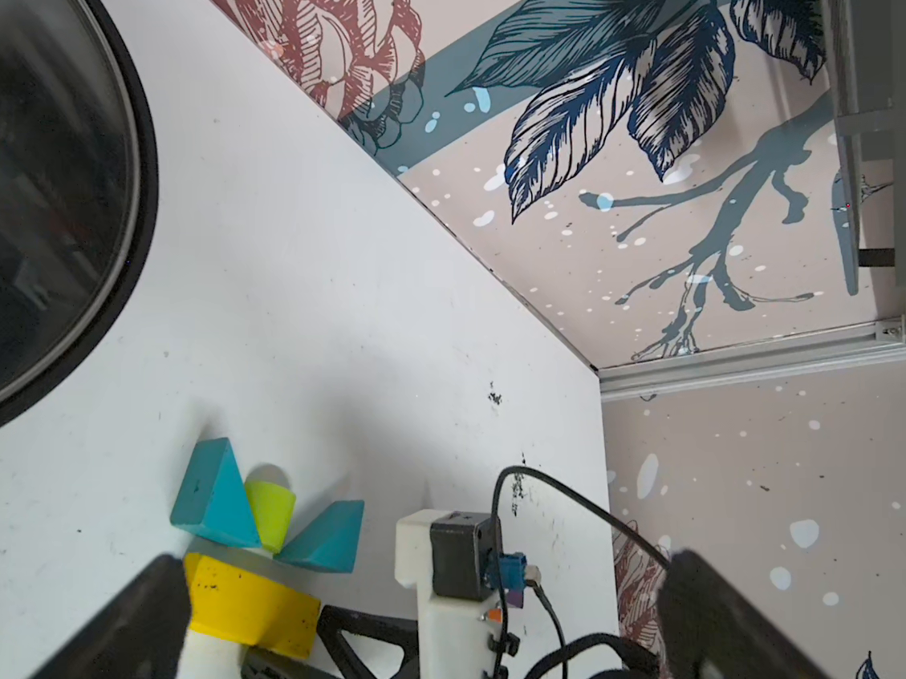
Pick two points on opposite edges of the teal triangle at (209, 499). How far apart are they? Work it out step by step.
Real size ≈ 3.7 cm
Edge pixels: (171, 511), (243, 490)
Size in pixels = √((243 - 171)² + (511 - 490)²) = 75 px
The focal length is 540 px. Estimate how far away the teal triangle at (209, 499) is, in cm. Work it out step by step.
Depth = focal length × real size / size in pixels = 540 × 3.7 / 75 = 26.6 cm
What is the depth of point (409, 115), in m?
0.510
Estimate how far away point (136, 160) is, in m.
0.178
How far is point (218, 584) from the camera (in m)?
0.277
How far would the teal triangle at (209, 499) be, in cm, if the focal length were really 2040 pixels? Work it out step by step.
Depth = focal length × real size / size in pixels = 2040 × 3.7 / 75 = 100.6 cm
